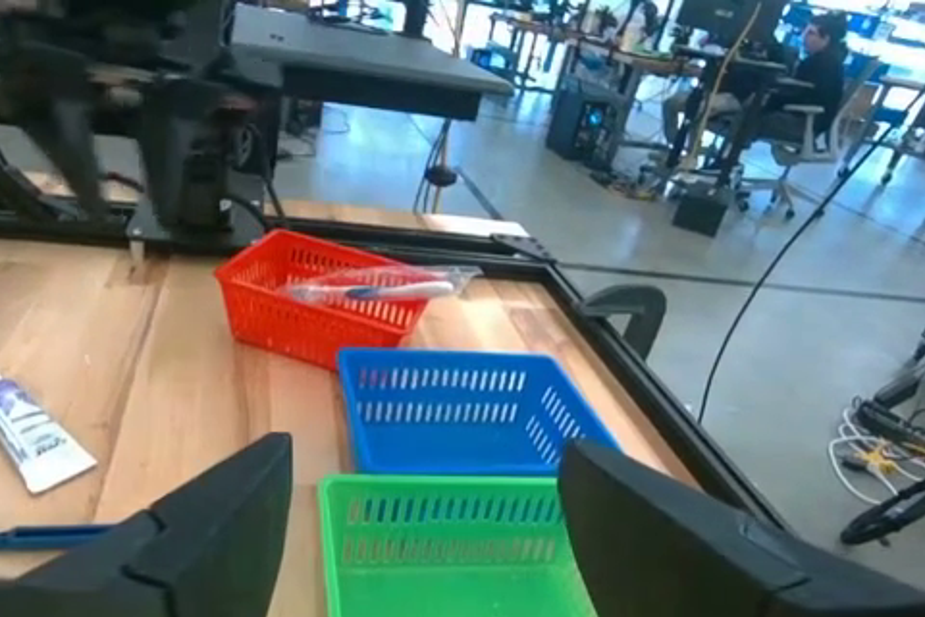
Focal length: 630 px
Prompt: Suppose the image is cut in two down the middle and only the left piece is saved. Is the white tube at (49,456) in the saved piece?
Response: yes

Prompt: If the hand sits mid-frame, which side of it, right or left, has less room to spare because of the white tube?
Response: left

